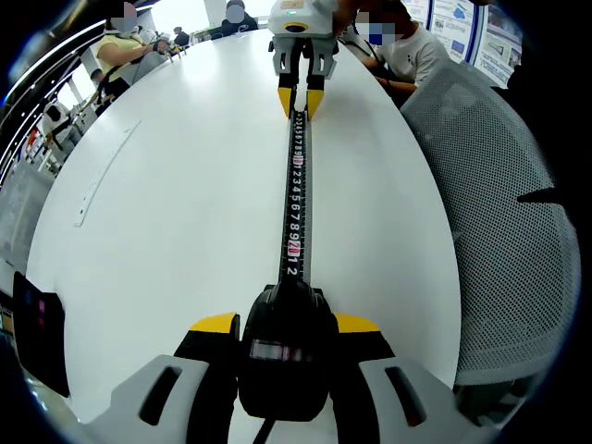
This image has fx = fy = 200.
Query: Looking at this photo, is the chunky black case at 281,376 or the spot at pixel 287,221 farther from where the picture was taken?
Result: The spot at pixel 287,221
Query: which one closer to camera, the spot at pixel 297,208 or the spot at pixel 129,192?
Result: The spot at pixel 297,208
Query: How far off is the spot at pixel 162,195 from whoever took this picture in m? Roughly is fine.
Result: About 0.22 m
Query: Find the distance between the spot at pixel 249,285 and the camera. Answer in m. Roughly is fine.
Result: About 0.17 m
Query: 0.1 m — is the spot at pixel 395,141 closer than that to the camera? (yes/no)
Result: No
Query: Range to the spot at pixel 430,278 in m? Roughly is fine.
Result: About 0.16 m
